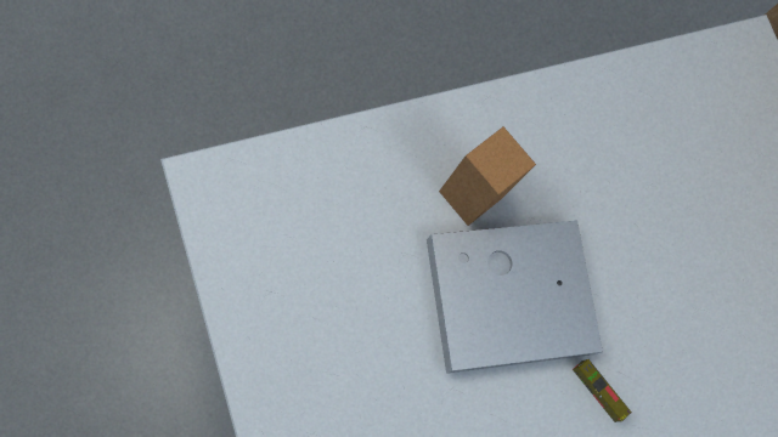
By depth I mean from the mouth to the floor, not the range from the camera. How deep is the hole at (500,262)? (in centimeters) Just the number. 0.8
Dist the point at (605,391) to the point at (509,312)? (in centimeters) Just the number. 14.4
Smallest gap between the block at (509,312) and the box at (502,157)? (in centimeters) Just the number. 1.2
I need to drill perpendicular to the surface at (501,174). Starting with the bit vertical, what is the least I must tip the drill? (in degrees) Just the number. 0
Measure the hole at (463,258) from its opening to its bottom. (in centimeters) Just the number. 0.4
